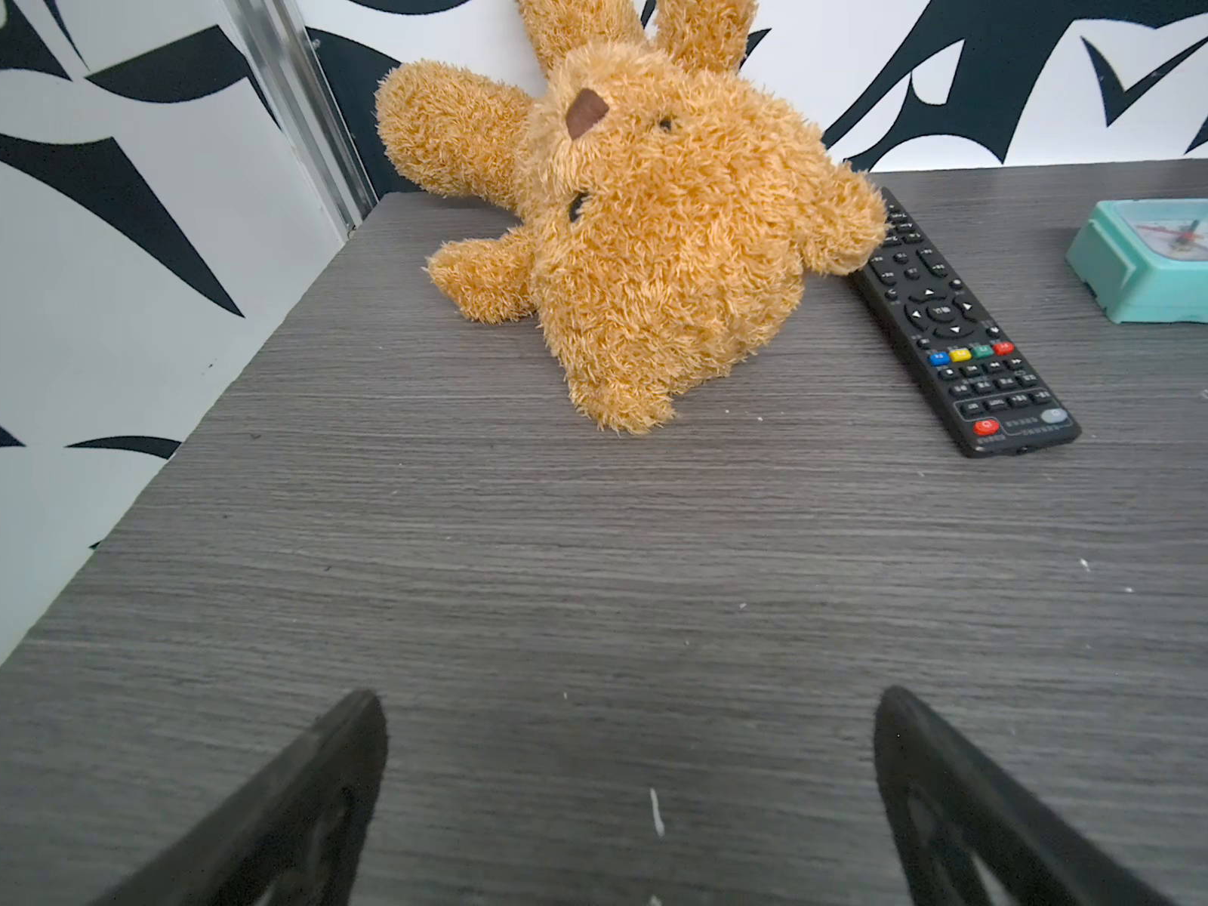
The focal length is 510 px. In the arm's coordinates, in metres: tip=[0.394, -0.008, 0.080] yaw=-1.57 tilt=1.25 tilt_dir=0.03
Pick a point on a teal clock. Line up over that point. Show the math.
Teal clock: at (1171, 259)
Going straight down, the gripper lands at: (639, 809)
Error right in the image ≈ 0.247 m
Error up in the image ≈ 0.179 m
Image right, in the arm's axes = (cos(yaw), sin(yaw)) = (cos(-1.57), sin(-1.57)) = (0.001, -1.000)
Image up, in the arm's axes = (-sin(yaw), cos(yaw)) = (1.000, 0.001)
Move = error right · image right + error up · image up = 0.247 · (0.001, -1.000) + 0.179 · (1.000, 0.001) = (0.179, -0.247) m
New position = tip + move = (0.394, -0.008) + (0.179, -0.247) = (0.573, -0.255) m
Distance to move = √(0.179² + (-0.247)²) = 0.305 m
Lined up already (within 0.02 m)? 0.305 ≥ 0.02, so no
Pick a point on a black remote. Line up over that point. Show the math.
Black remote: at (999, 410)
Going straight down, the gripper lands at: (639, 809)
Error right in the image ≈ 0.151 m
Error up in the image ≈ 0.119 m
Image right, in the arm's axes = (cos(yaw), sin(yaw)) = (cos(-1.57), sin(-1.57)) = (0.001, -1.000)
Image up, in the arm's axes = (-sin(yaw), cos(yaw)) = (1.000, 0.001)
Move = error right · image right + error up · image up = 0.151 · (0.001, -1.000) + 0.119 · (1.000, 0.001) = (0.119, -0.151) m
New position = tip + move = (0.394, -0.008) + (0.119, -0.151) = (0.513, -0.159) m
Distance to move = √(0.119² + (-0.151)²) = 0.192 m
Lined up already (within 0.02 m)? 0.192 ≥ 0.02, so no
